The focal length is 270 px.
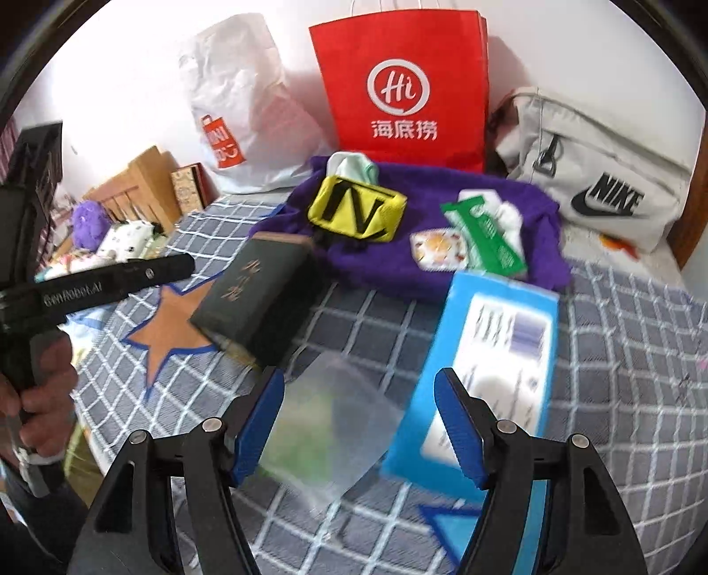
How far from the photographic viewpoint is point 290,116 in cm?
34.0

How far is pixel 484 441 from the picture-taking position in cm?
6.6

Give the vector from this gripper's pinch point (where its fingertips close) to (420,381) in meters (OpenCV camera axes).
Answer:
(0.036, 0.012, 0.028)

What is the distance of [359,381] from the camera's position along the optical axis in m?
0.220

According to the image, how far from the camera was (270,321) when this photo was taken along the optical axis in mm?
215

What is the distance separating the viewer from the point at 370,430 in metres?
0.193

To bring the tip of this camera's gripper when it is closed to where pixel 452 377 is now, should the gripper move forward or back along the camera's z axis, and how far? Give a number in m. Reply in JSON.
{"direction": "back", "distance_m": 0.029}

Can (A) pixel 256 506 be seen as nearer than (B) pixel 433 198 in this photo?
Yes

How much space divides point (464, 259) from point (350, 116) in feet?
0.886

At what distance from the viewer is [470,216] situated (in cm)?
27.0

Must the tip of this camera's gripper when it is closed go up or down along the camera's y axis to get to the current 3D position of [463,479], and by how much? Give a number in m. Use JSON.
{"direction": "down", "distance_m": 0.059}

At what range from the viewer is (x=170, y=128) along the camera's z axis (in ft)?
1.856

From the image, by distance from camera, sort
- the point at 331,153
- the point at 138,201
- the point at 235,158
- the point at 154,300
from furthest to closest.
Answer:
the point at 138,201
the point at 331,153
the point at 235,158
the point at 154,300

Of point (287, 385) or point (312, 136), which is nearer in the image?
point (287, 385)

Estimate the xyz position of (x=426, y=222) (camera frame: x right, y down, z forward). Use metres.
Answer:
(0.083, -0.098, 0.321)

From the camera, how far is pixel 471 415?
77 mm

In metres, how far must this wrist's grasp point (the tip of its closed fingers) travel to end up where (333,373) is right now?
0.103

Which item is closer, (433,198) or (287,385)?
(287,385)

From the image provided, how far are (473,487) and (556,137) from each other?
385 millimetres

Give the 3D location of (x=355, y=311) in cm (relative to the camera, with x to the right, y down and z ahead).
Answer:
(-0.4, 1.0, 26.2)

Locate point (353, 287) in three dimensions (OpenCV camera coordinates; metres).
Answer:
(-0.007, -0.014, 0.279)

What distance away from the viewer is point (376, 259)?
0.951 ft

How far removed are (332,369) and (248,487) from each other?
13.0cm

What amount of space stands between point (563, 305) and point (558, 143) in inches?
8.45

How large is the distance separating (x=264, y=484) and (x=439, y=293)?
0.220m

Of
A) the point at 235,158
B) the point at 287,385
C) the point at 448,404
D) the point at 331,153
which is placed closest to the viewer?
the point at 448,404

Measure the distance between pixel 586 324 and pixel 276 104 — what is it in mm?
484
